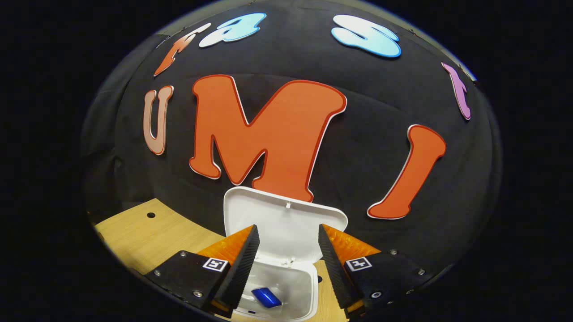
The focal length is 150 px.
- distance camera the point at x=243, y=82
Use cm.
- 23.7 centimetres
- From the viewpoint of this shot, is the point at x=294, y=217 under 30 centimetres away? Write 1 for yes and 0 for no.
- 1
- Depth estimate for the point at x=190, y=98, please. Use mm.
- 265 millimetres
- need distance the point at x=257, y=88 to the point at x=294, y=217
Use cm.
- 26.4 centimetres
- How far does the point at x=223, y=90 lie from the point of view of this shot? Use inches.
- 9.7 inches
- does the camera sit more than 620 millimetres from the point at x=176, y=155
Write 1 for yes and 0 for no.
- 0
